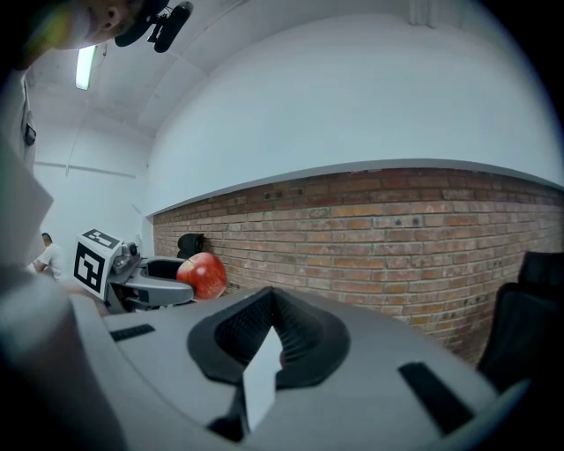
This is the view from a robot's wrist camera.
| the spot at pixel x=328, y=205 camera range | 59.4 centimeters. |
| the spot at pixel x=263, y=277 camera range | 74.3 centimeters. |
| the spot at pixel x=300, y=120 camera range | 50.5 centimeters. |
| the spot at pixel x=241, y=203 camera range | 82.2 centimeters. |
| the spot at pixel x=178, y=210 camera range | 123.5 centimeters. |
